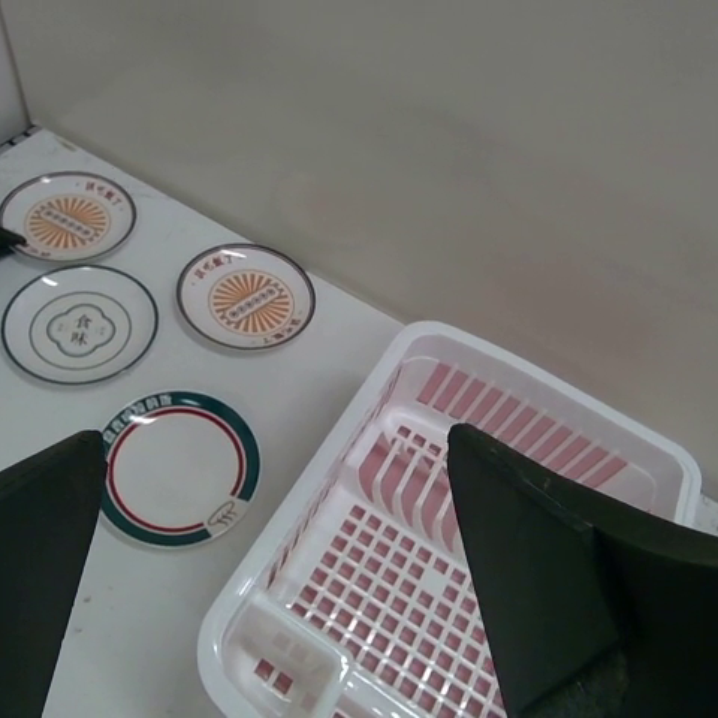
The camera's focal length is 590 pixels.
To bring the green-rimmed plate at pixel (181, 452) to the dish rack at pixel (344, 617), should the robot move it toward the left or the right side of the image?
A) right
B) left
A
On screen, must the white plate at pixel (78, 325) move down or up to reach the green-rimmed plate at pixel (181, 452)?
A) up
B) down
B
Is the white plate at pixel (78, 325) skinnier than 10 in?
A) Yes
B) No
A
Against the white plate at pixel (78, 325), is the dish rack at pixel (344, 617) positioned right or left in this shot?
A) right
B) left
A
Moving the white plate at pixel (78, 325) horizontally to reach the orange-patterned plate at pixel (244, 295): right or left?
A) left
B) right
B
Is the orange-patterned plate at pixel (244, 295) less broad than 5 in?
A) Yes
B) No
B
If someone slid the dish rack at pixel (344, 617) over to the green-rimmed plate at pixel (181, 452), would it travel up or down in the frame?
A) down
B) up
B
